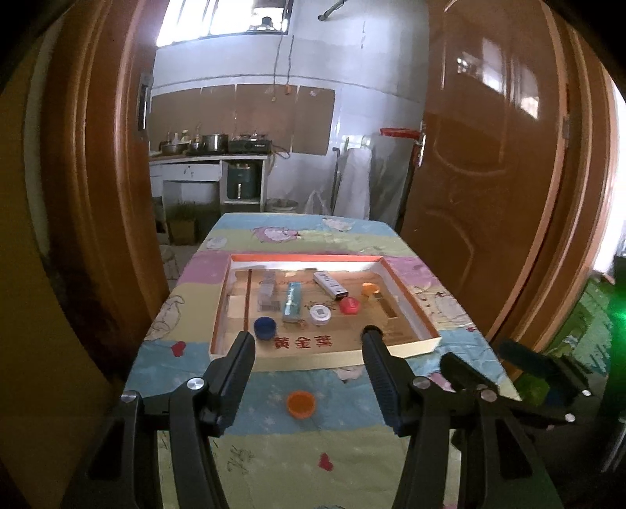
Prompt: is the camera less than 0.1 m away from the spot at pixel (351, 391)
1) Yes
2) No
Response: 2

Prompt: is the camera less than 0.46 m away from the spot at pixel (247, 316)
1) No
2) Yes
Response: 2

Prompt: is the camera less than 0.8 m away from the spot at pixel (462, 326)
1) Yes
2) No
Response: 1

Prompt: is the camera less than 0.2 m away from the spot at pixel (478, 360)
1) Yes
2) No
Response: 2

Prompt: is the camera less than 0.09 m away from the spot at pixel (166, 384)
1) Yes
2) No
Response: 2

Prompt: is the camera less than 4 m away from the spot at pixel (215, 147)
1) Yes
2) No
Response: 1

